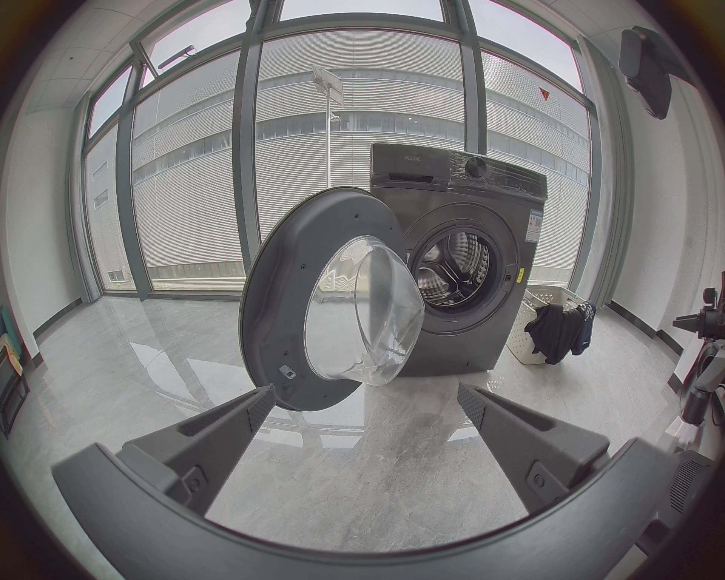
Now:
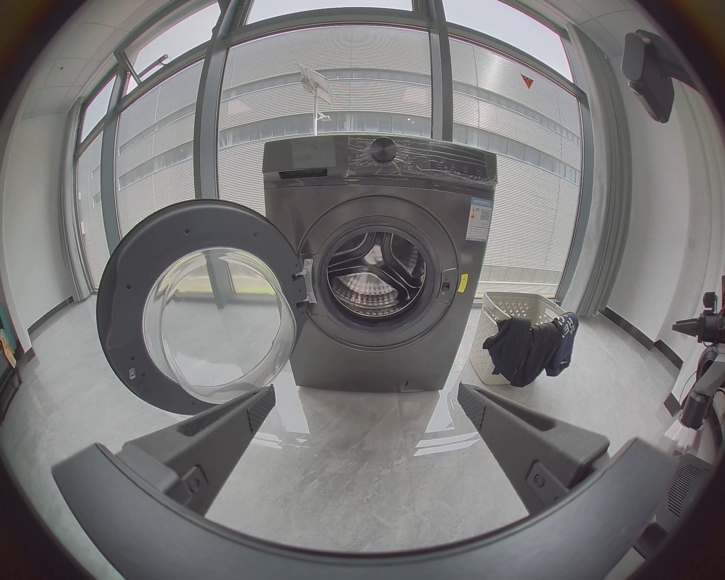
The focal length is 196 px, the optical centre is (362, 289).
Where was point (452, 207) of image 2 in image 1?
[518, 215]
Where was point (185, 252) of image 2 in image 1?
[351, 237]
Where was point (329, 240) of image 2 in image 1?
[426, 237]
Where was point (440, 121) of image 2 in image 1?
[476, 129]
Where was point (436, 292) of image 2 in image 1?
[501, 283]
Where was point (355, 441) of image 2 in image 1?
[434, 418]
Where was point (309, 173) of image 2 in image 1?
[416, 178]
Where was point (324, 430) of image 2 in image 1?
[403, 412]
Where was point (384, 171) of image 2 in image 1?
[476, 184]
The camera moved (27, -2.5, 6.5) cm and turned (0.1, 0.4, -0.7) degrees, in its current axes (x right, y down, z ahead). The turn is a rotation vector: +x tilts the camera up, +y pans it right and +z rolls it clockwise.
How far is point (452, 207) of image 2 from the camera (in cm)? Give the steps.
Match in image 1: (518, 215)
Lens distortion: too large to triangulate
Depth by eye: about 43.2 cm
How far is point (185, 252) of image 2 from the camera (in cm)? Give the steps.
Match in image 1: (351, 237)
Lens distortion: too large to triangulate
Depth by eye: about 24.9 cm
